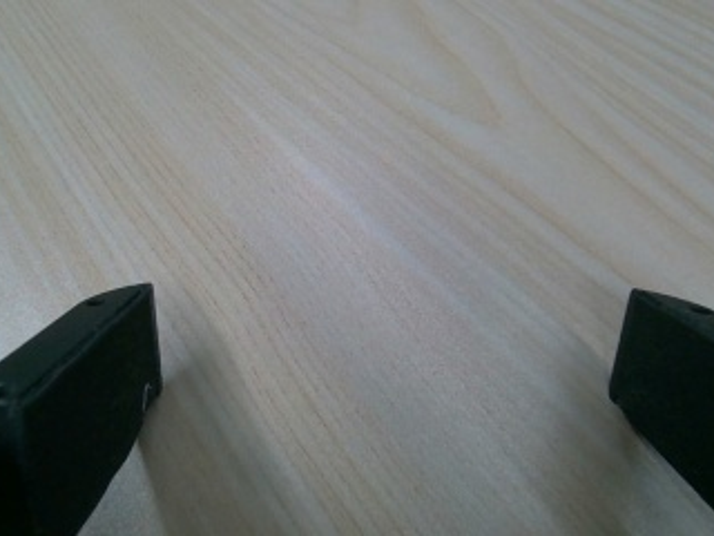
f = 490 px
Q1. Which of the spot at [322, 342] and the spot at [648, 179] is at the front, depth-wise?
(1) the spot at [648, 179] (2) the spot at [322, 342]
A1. 2

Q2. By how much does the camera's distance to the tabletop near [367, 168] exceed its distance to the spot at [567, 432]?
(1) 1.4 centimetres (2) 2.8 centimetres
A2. 2

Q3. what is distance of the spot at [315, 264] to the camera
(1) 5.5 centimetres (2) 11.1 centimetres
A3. 2

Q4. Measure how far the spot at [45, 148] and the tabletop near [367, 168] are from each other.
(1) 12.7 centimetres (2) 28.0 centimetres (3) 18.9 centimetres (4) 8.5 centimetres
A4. 4

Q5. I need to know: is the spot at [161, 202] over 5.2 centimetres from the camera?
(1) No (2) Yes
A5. 2

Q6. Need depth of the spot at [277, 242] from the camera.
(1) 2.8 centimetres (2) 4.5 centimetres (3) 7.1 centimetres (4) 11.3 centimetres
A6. 4

